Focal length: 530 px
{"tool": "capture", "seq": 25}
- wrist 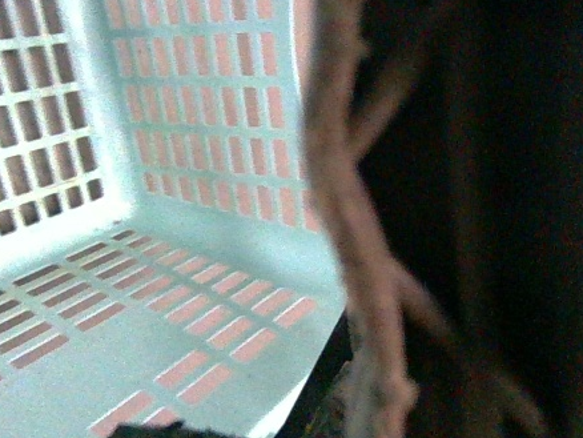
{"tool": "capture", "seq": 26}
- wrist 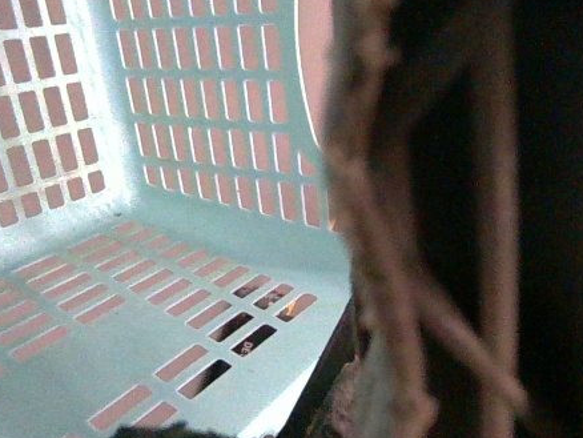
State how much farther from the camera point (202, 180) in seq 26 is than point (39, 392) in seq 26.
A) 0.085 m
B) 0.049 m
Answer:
A
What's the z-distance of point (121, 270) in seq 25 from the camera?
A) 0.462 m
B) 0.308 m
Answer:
B
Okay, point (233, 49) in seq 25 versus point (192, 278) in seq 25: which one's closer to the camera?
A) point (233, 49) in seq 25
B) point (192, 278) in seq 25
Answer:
A
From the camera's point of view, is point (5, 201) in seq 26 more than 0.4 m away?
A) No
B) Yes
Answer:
A
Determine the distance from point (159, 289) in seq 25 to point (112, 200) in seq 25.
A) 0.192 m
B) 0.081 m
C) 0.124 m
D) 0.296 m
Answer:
B
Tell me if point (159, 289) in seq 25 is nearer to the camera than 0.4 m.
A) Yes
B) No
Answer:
A
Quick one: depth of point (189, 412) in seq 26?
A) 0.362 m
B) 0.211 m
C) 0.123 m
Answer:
B
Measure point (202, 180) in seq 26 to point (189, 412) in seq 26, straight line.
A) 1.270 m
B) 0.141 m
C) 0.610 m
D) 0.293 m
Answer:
B
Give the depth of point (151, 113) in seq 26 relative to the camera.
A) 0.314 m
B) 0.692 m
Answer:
A
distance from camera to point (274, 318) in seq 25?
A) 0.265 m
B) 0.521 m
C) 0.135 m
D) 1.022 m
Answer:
A
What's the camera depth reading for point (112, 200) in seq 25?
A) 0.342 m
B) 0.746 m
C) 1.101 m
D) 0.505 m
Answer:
A
